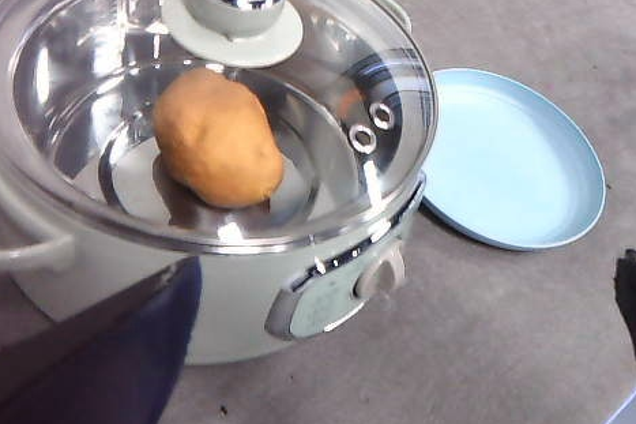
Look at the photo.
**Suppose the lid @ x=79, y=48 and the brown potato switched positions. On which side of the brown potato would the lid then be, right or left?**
right

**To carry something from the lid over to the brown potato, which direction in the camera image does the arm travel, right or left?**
right

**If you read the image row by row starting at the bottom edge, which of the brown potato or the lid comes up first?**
the brown potato

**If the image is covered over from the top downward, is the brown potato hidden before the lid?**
no

